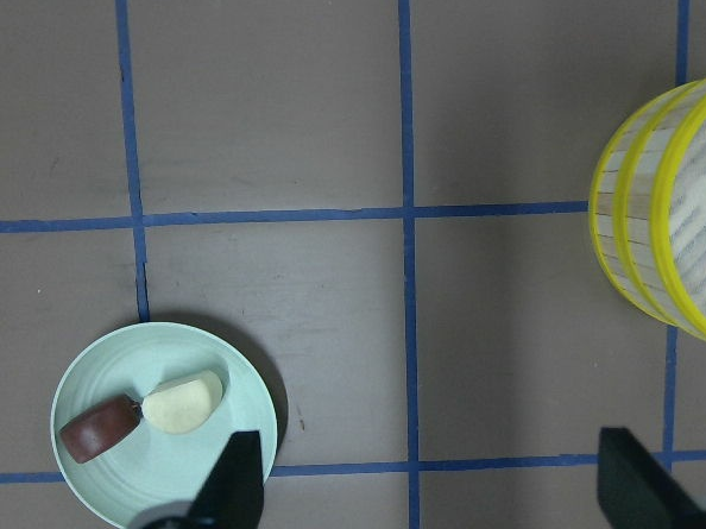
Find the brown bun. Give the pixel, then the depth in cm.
(x=99, y=429), 47 cm
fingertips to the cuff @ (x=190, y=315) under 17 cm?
I don't see any cuff in this image.
